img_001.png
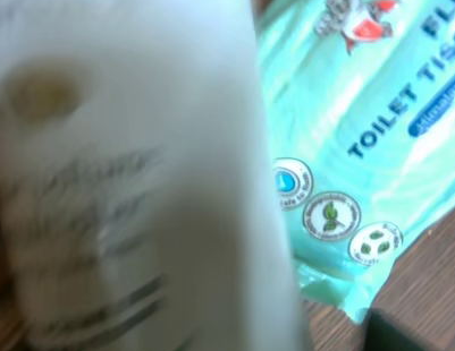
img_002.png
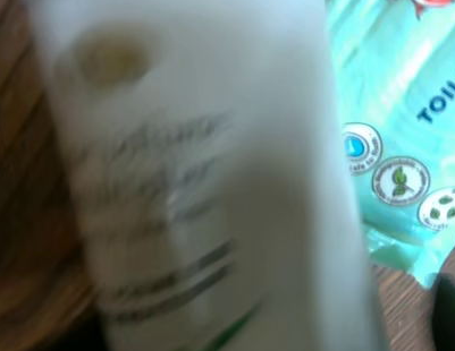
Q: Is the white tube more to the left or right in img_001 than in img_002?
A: left
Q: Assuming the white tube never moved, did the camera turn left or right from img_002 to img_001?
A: right
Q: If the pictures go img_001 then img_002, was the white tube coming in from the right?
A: no
